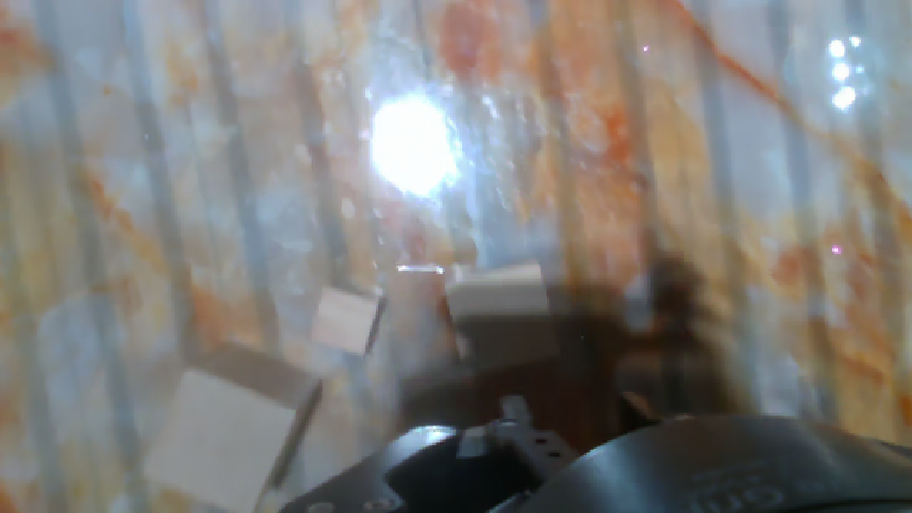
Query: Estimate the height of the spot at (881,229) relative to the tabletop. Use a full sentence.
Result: Measured up from the tabletop, the spot at (881,229) is at 0.0 inches.
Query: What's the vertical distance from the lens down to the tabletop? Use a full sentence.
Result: The lens's height over the tabletop is 14.7 inches.
